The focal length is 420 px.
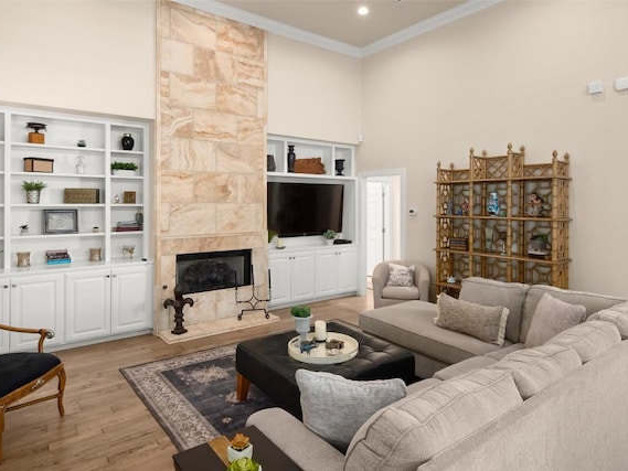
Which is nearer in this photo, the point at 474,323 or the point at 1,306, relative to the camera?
the point at 474,323

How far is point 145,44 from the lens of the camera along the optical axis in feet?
15.9

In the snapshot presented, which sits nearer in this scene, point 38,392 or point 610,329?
point 610,329

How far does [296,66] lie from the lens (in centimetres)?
630

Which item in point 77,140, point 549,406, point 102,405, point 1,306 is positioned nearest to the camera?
point 549,406

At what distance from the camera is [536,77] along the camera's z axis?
4867mm

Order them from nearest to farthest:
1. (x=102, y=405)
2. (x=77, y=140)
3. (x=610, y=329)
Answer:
(x=610, y=329), (x=102, y=405), (x=77, y=140)

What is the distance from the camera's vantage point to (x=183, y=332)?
4955 millimetres

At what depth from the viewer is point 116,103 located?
4.68m

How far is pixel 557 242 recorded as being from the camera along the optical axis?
454cm

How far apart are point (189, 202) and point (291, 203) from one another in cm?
177

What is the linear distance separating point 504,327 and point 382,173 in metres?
3.83

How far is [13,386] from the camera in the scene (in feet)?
8.60

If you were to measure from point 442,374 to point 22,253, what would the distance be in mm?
4356

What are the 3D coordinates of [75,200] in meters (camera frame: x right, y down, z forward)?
(-2.69, -0.40, 4.69)

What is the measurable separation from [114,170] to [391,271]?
3.79 metres

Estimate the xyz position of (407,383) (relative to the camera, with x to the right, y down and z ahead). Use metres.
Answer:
(0.71, 1.12, 3.22)

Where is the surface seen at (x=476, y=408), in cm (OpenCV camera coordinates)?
(53, 56, 139)

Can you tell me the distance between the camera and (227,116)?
552 centimetres

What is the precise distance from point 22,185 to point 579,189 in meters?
6.02

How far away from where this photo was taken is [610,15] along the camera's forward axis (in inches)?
168

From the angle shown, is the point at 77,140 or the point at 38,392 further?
the point at 77,140

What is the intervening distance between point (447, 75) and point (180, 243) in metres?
4.18
